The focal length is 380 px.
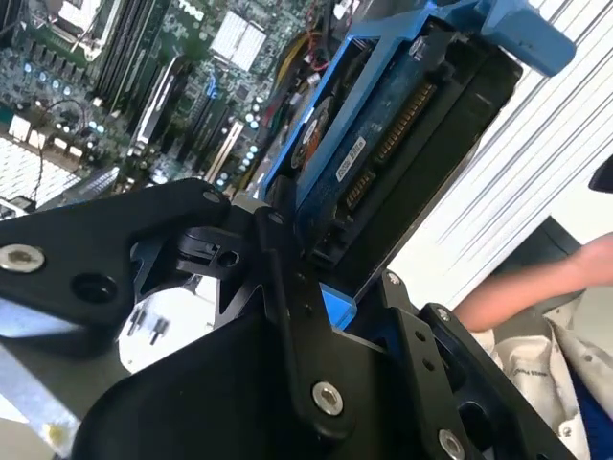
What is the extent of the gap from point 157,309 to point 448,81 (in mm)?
560

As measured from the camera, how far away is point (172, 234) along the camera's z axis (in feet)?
0.308

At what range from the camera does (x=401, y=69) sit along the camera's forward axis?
0.365ft

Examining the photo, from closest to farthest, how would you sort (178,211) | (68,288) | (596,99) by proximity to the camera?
1. (68,288)
2. (178,211)
3. (596,99)

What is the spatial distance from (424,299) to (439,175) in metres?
0.501

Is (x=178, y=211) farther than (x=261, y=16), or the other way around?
(x=261, y=16)

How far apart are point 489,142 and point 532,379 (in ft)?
1.470

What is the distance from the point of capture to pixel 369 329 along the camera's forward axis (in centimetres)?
11.0

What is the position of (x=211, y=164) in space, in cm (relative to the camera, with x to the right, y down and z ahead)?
(-11.3, -7.7, 45.0)

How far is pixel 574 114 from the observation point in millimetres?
437

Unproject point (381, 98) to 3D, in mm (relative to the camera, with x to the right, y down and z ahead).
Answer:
(23, -40, 115)

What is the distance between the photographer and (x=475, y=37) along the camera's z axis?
9.4 cm

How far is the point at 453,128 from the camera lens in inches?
3.94

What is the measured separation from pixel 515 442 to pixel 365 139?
8.5 centimetres

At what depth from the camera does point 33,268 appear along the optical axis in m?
0.063

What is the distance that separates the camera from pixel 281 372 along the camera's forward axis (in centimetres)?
6.8

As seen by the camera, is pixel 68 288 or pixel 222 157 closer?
pixel 68 288

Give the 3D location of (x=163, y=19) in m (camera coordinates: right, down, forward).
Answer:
(-0.145, -0.214, 0.382)

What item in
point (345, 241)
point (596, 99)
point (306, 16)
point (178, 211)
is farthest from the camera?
point (596, 99)

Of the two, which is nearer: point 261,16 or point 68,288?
point 68,288

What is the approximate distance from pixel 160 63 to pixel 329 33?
0.601 feet

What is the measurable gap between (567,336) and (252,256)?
0.773 m

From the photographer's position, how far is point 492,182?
1.569ft
